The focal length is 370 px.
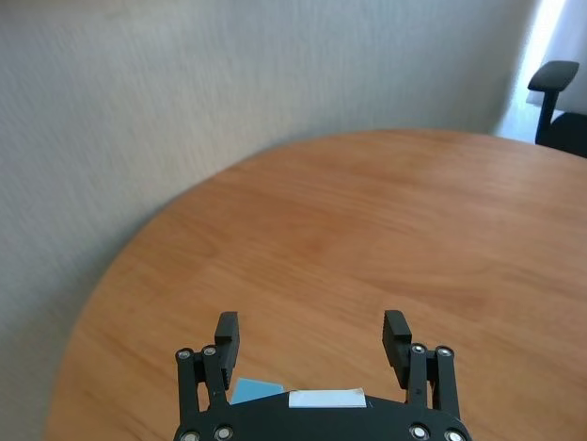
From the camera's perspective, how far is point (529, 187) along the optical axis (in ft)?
1.332

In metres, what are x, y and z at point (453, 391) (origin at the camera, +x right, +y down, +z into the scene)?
(0.054, 0.057, 0.123)

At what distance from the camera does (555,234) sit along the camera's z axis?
1.144 ft

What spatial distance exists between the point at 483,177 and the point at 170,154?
0.367 m

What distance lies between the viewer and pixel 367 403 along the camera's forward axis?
4.37 inches

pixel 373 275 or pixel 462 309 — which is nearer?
pixel 462 309

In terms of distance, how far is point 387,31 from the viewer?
624 millimetres

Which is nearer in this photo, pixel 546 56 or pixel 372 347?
pixel 372 347

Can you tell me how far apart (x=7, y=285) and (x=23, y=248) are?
0.143 feet

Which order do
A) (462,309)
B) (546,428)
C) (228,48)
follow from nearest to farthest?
(546,428) < (462,309) < (228,48)

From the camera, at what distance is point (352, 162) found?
48.3 cm

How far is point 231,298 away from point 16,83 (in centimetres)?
26.0

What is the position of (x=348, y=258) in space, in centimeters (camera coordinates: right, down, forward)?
(5.2, 3.6, 35.2)

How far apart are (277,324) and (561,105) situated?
1307 millimetres

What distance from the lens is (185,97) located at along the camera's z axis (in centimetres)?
42.3

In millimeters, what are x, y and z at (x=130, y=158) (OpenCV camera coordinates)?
(-181, -68, 407)

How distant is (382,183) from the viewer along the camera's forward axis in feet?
1.446

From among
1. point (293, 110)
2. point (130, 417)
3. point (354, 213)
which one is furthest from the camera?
point (293, 110)

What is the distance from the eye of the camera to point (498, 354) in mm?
264

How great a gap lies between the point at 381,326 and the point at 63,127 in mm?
342

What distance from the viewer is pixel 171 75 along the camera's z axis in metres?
0.401

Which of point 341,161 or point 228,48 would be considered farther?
point 341,161

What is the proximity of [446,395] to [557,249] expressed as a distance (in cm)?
28.6
